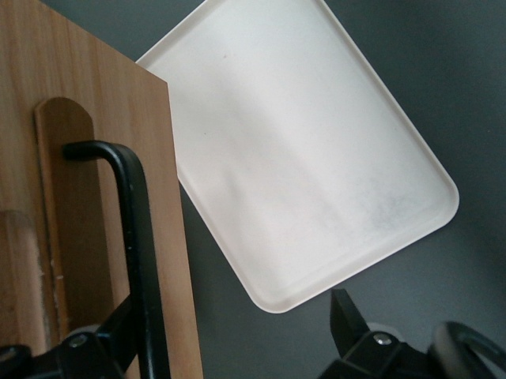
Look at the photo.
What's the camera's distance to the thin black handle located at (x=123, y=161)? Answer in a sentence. It's 12.5 cm away.
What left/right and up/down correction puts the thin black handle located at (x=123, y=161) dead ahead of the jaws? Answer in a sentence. Move 4.5 cm left and 6.8 cm up to align with the thin black handle located at (x=123, y=161).
